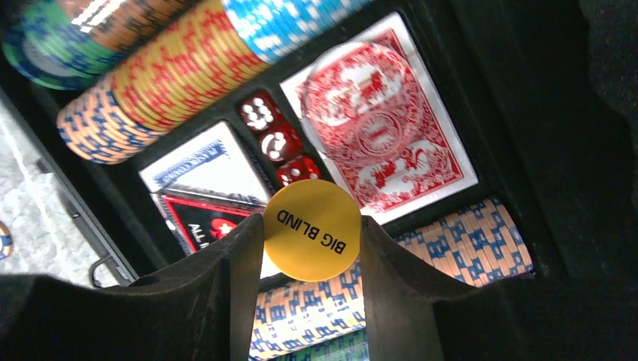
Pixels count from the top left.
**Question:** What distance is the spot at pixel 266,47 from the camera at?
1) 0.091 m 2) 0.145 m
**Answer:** 2) 0.145 m

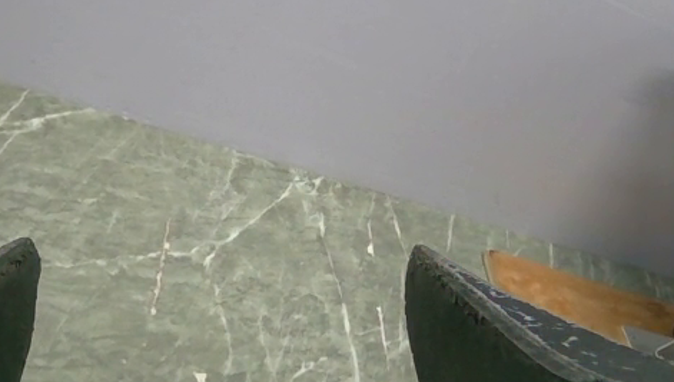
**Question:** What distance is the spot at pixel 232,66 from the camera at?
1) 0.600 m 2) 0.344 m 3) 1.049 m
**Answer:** 1) 0.600 m

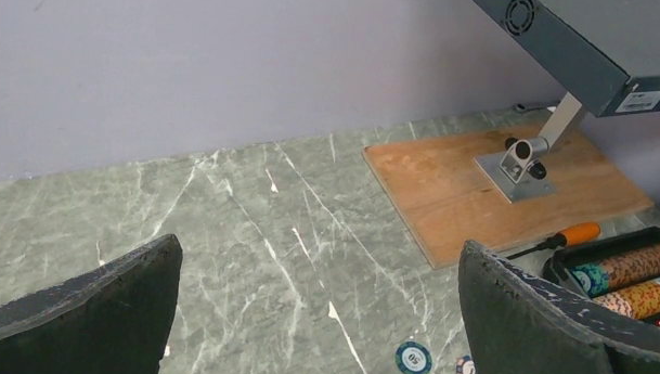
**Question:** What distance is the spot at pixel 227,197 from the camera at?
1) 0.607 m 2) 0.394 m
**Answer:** 1) 0.607 m

